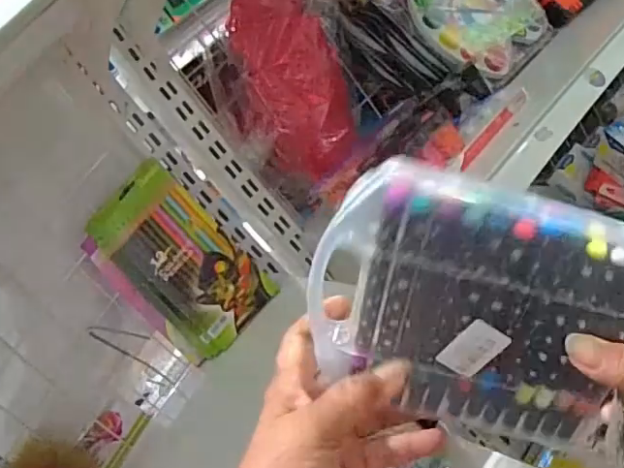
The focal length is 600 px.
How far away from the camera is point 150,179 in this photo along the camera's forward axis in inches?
24.58

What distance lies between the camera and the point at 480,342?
10.93 inches

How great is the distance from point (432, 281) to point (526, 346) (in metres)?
0.060

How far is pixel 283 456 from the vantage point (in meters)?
0.256

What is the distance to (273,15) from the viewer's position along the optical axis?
629 mm

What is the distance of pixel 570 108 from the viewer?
1.792 ft

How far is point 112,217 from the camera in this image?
62.7 centimetres

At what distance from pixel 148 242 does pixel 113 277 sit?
7.3 centimetres

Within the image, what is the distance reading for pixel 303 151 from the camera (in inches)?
25.85

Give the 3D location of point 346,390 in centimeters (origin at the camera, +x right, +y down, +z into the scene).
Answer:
(1.5, 7.3, 27.4)

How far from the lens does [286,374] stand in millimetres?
308

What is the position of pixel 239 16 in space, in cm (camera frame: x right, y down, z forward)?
(-9.3, -23.5, 62.2)

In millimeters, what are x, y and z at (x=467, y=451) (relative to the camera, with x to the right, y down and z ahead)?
(203, 294, 749)

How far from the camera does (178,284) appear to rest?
24.70 inches
